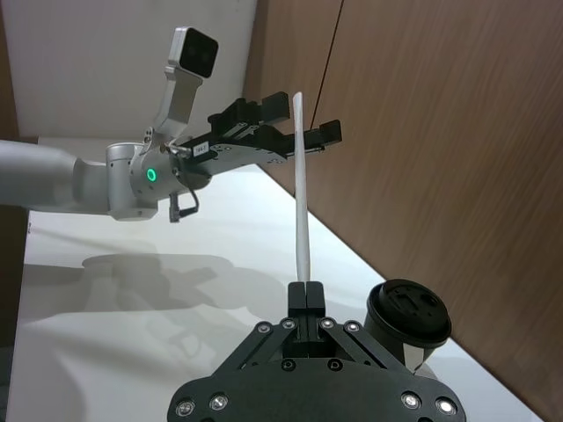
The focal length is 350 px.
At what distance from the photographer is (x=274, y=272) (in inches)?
21.41

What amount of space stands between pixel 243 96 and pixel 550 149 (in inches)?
31.76

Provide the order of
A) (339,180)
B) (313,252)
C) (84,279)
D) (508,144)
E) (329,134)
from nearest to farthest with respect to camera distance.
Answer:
(329,134) → (508,144) → (84,279) → (313,252) → (339,180)

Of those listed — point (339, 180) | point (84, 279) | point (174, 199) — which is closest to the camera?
point (174, 199)

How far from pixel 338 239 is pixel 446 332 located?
34.8 cm

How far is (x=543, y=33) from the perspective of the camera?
1.221 ft

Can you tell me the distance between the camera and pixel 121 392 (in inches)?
12.95

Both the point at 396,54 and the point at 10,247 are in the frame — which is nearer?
the point at 396,54

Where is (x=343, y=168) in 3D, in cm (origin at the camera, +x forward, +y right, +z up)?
(66.7, 11.7, 8.2)

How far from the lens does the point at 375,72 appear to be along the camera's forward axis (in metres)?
0.583

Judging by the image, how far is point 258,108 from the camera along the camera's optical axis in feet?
0.794

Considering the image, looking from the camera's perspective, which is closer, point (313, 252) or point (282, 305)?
point (282, 305)

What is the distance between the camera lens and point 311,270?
0.568 metres

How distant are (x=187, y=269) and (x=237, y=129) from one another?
30.9 centimetres

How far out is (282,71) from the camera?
32.64 inches

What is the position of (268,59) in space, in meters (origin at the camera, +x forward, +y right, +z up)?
(0.877, -0.036, 0.387)

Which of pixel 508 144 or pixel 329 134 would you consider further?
pixel 508 144

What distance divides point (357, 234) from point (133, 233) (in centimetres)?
39.1

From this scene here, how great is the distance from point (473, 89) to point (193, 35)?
349 mm

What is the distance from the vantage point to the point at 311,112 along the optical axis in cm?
74.1

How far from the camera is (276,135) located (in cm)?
30.4

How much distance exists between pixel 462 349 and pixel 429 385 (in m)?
0.448

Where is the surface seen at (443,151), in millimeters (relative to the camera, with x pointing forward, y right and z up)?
(484, 226, 84)
